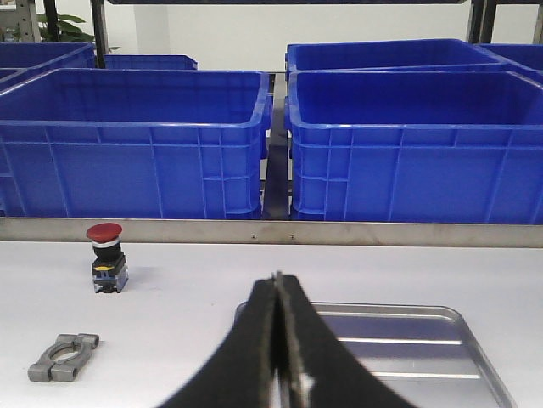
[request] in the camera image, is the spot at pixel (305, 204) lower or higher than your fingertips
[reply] In the camera image, the spot at pixel (305, 204) appears higher than the fingertips.
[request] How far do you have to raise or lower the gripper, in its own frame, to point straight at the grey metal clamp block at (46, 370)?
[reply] Shift 0.197 m down.
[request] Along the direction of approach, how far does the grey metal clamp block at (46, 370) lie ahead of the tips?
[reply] Close to 0.186 m.
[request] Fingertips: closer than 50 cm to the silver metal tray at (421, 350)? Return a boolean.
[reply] True
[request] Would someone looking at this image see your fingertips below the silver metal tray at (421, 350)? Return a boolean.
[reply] False.
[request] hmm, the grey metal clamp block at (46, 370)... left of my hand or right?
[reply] Looks like left.
